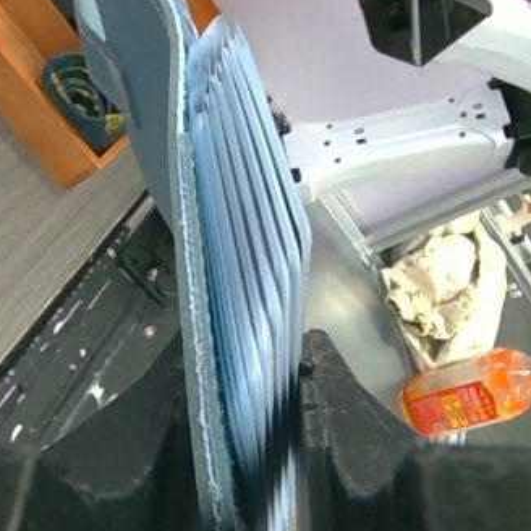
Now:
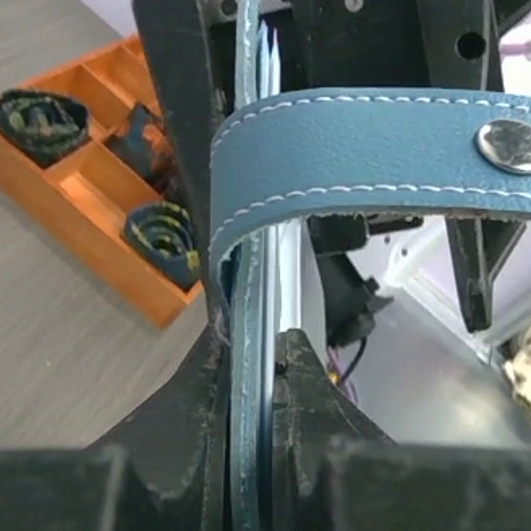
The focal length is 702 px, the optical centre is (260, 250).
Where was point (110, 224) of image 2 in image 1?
[25, 65]
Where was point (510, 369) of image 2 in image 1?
[387, 275]
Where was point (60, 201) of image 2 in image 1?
out of view
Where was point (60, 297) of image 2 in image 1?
out of view
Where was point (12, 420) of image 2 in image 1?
out of view
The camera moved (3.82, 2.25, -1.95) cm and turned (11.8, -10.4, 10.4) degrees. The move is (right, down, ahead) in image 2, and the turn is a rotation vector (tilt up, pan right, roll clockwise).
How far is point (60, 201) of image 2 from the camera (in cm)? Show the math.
Match in image 1: out of view, so can't triangulate
Depth by eye ≈ 62.2 cm
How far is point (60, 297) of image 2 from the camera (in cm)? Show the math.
Match in image 1: out of view, so can't triangulate
Depth by eye ≈ 60.6 cm
